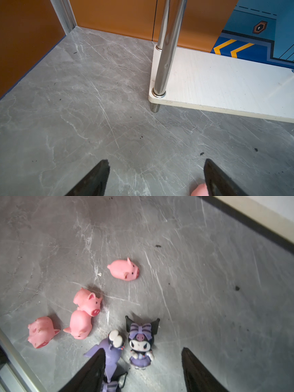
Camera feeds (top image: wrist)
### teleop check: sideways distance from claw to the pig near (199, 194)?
Right: 2.9 in.

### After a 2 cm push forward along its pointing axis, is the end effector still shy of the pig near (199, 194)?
Yes.

